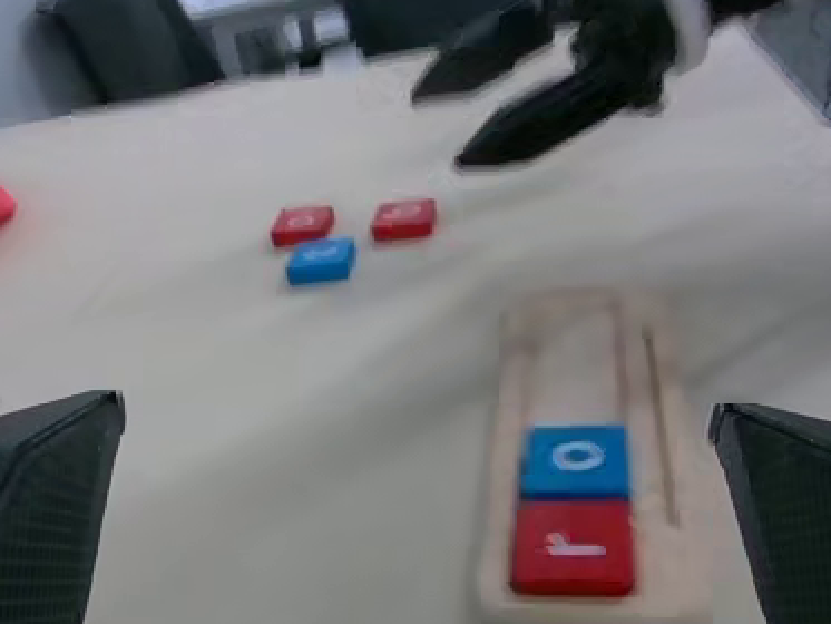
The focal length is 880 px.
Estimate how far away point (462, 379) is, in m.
0.301
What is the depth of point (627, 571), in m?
0.205
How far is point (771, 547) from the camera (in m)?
0.090
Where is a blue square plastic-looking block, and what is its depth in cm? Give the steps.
Location: (571, 462)
Endpoints: (524, 462), (629, 462)
Apparent size = 629 − 524 = 105 px
Real size ≈ 2.8 cm
Distance from the camera = focal length × real size ÷ apparent size = 880 × 2.8 ÷ 105 = 23.5 cm
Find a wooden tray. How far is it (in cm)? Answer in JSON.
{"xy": [587, 355], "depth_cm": 29.1}
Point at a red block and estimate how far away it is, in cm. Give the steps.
Location: (571, 544)
Endpoints: (513, 548), (633, 548)
Apparent size = 633 − 513 = 120 px
Real size ≈ 2.9 cm
Distance from the camera = focal length × real size ÷ apparent size = 880 × 2.9 ÷ 120 = 21.3 cm
